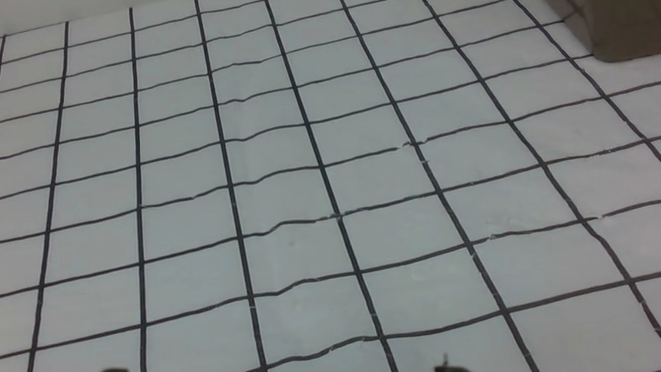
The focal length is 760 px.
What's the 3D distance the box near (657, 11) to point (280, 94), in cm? Roughly 19.5 cm.
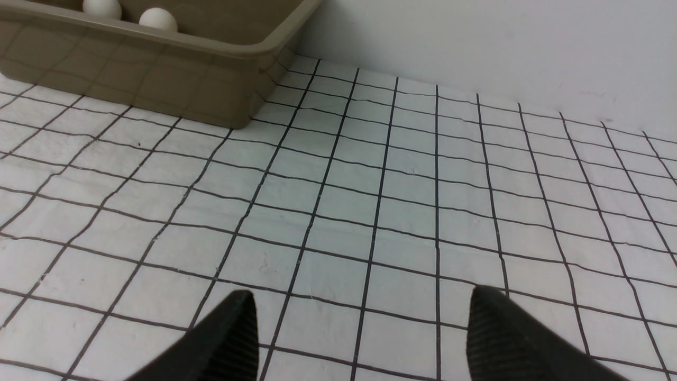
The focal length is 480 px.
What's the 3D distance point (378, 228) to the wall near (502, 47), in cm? Roughly 30.3 cm.
